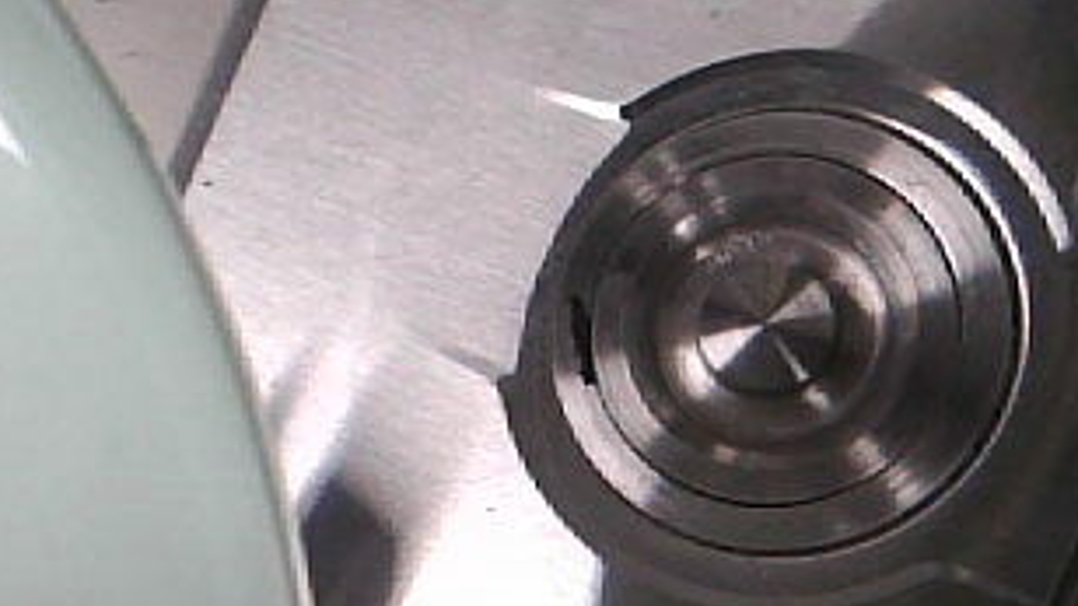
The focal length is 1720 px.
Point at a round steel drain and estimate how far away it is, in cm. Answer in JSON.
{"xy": [775, 345], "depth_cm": 40.4}
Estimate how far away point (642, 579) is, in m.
0.408
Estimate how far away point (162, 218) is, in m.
0.129
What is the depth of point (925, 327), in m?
0.390
